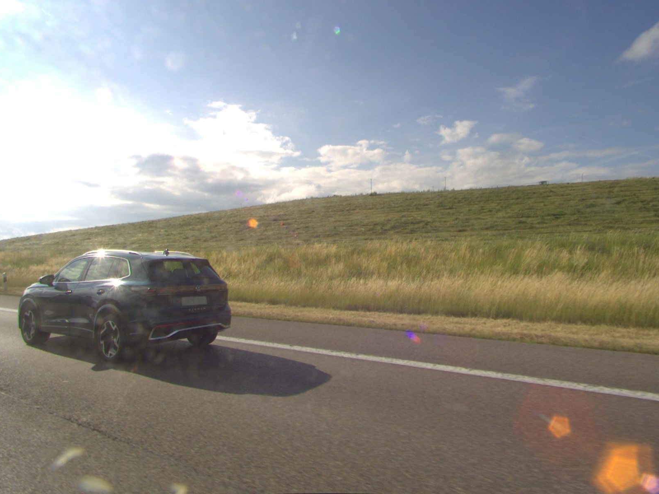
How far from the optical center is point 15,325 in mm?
9560

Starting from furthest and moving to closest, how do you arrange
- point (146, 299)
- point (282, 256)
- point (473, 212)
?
point (473, 212) → point (282, 256) → point (146, 299)

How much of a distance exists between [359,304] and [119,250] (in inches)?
1581

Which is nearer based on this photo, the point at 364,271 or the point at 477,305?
the point at 477,305

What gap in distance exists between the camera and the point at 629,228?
28413 millimetres

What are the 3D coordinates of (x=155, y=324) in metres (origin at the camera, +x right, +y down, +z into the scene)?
(-2.37, 1.01, 5.45)

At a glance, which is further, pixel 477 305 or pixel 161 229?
pixel 161 229

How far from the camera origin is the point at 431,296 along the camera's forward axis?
500 inches

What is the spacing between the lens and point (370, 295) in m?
13.5

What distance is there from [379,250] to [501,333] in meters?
21.1

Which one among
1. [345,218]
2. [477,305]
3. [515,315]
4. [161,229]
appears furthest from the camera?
[161,229]

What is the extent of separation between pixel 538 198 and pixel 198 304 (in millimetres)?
53376

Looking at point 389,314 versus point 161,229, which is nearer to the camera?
point 389,314

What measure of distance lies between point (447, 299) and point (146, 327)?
29.4ft

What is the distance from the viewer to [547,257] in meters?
21.0

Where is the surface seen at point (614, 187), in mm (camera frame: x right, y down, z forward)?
(37054, -7345, 53054)

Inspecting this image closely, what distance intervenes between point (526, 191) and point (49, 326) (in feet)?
218

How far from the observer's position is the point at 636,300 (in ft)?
32.9

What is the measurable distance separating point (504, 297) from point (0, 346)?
11813mm

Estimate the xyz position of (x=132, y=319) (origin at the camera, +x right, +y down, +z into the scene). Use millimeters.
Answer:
(-2802, 995, 5693)

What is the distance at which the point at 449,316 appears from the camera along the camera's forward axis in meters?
11.5

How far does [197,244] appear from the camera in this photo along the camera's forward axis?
4783 cm

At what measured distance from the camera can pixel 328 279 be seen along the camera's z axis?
797 inches
